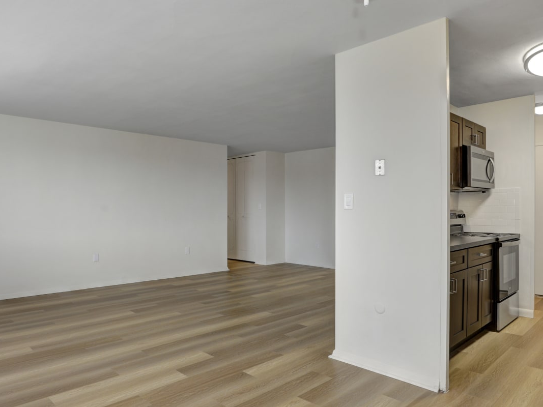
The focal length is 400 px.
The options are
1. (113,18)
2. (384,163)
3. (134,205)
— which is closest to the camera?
(113,18)

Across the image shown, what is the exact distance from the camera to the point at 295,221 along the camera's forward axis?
871 cm

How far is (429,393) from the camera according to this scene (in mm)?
2612

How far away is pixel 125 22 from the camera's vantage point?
249 cm

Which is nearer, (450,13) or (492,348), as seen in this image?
(450,13)

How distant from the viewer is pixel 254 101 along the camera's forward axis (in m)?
4.50

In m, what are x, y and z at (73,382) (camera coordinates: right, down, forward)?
(-1.31, 1.18, 2.54)

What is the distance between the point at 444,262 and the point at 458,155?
1.71m

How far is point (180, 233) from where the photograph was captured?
22.7 ft

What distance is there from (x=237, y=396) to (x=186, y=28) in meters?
2.36

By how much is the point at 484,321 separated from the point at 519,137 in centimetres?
203

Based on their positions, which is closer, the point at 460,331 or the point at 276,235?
the point at 460,331

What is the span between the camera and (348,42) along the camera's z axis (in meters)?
2.95

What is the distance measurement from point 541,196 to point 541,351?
2.76 metres

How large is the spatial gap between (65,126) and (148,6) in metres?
3.79

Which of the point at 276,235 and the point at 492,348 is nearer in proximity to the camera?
the point at 492,348

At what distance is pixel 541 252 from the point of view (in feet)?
18.0

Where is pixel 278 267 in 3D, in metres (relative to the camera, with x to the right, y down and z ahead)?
(0.12, 1.27, 8.08)

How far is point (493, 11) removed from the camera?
2.54 metres

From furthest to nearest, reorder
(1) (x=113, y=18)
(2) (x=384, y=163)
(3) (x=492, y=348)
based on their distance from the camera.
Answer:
(3) (x=492, y=348) > (2) (x=384, y=163) > (1) (x=113, y=18)

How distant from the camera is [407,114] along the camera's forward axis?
280 centimetres

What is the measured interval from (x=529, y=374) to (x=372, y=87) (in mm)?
2279

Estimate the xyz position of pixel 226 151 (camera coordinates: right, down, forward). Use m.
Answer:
(-0.89, -1.01, 7.72)
